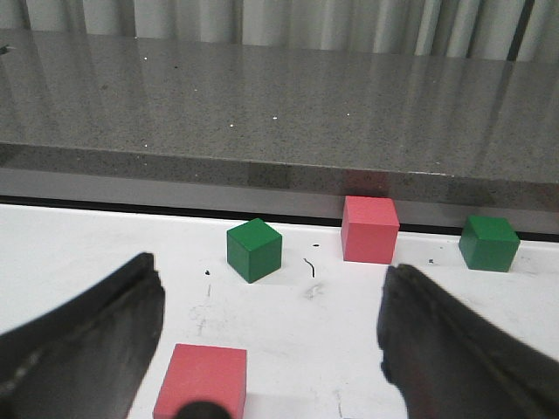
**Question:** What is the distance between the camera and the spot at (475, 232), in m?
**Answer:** 0.522 m

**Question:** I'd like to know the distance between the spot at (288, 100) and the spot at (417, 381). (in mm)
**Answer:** 695 mm

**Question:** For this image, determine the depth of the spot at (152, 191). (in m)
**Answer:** 0.598 m

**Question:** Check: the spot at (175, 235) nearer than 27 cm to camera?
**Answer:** no

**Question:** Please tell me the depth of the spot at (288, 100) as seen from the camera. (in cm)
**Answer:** 76.0 cm

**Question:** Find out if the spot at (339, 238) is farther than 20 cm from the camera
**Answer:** yes

